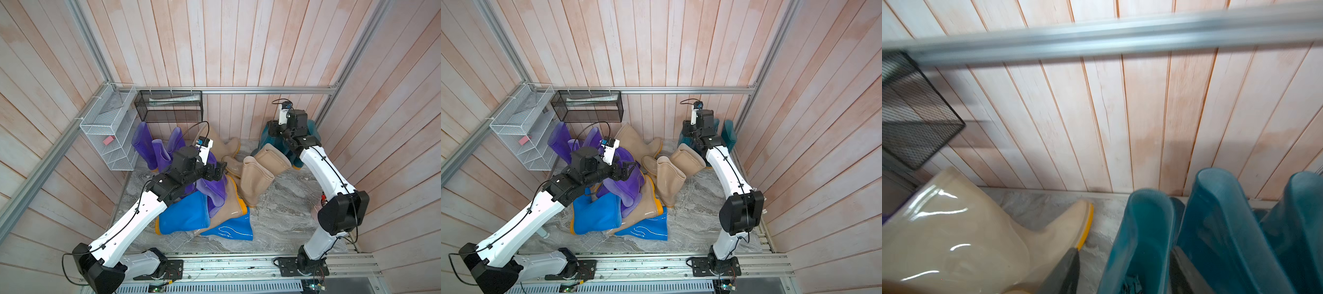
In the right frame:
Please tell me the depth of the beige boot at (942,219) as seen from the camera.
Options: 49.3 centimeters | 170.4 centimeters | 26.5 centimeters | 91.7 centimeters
26.5 centimeters
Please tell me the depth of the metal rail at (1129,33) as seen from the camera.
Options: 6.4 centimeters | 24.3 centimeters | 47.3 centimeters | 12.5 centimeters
24.3 centimeters
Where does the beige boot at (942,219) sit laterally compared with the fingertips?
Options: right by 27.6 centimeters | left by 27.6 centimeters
left by 27.6 centimeters
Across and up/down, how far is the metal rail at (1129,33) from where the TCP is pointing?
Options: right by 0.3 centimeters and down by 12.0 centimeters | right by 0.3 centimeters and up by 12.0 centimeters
right by 0.3 centimeters and up by 12.0 centimeters
